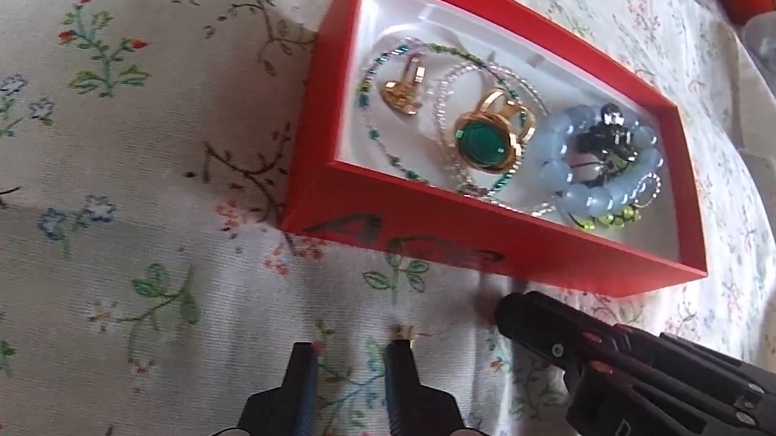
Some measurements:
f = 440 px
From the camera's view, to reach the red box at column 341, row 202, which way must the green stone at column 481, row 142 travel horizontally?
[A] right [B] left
B

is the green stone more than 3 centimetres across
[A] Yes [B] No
B

